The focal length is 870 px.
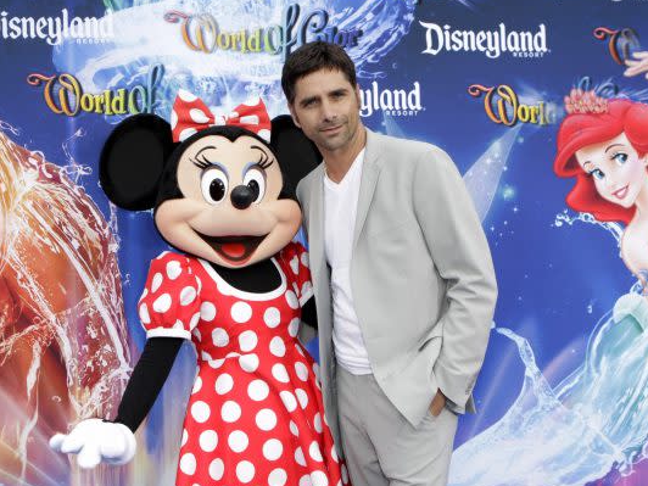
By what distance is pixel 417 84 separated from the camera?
10.9 feet

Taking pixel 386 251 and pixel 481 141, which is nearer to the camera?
pixel 386 251

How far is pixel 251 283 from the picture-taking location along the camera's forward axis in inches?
89.2

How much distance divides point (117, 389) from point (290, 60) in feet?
5.13

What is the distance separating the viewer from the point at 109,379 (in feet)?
10.4

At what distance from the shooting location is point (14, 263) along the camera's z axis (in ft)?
10.2

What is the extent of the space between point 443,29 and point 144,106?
1163 millimetres

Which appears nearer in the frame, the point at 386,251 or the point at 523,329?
the point at 386,251

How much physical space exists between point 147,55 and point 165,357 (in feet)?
4.71

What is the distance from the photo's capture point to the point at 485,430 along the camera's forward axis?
3.30m

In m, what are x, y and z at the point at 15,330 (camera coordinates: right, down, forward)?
(-1.12, 0.32, 3.12)

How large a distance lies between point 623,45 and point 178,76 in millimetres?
1710

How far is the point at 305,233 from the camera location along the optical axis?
254cm

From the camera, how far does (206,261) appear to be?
2.25 metres

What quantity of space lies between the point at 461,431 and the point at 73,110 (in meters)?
1.88

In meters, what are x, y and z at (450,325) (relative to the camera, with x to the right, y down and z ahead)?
(0.30, 0.20, 2.08)

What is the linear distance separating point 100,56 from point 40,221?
0.64 meters

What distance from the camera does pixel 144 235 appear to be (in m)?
3.20

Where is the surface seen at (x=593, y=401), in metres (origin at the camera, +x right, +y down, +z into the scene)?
(1.03, 0.61, 3.35)

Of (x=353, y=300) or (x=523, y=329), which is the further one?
(x=523, y=329)

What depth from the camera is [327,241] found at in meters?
2.20
